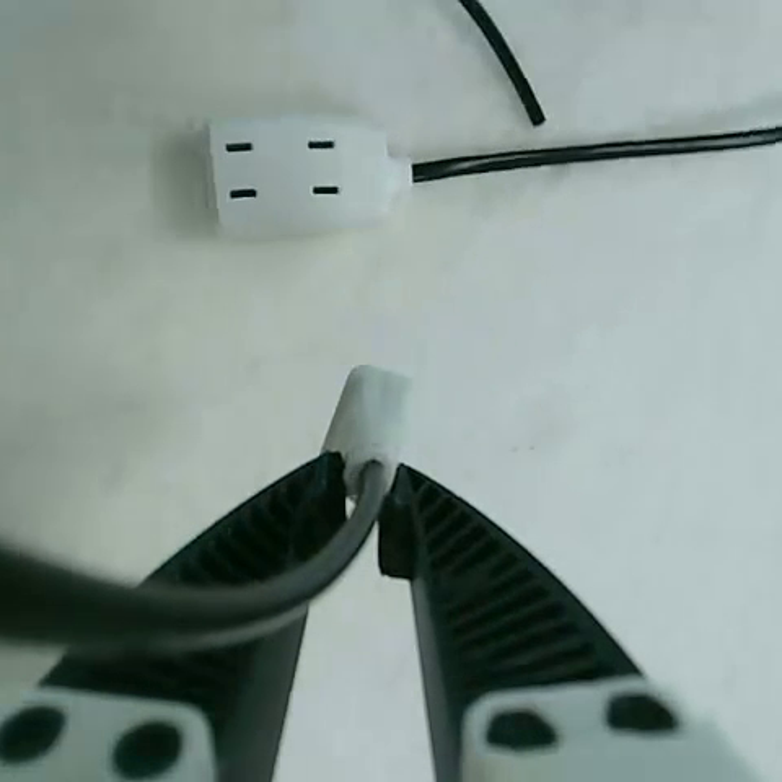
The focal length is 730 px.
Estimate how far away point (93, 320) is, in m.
0.213
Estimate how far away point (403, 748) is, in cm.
23.7
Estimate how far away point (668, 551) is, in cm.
24.6
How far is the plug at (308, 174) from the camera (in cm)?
21.6
